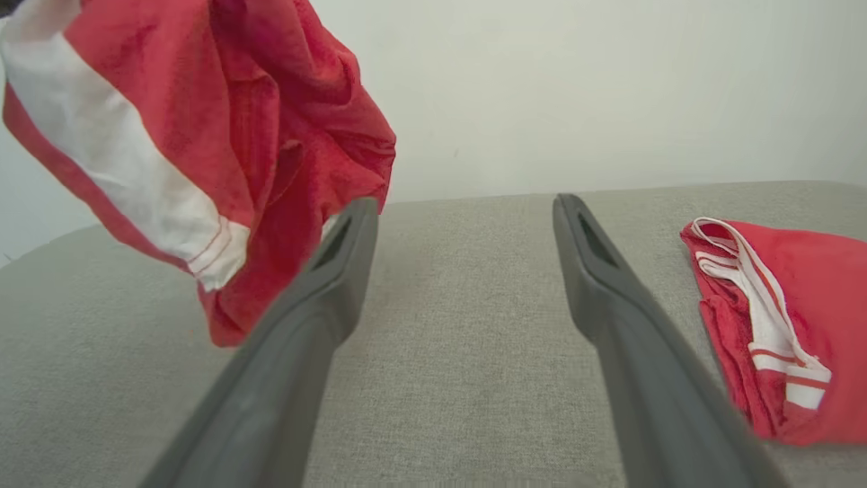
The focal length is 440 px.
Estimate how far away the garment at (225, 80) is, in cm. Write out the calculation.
Actual size ~ 12.7 cm
Endpoints: (90, 210), (308, 2)
Apparent size = sqrt((308 - 90)**2 + (210 - 2)**2) = 301 px
Depth = focal length * actual size / apparent size = 440 * 12.7 / 301 = 18.6 cm
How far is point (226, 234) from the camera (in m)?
0.181
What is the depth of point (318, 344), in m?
0.076
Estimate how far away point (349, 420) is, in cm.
25.6
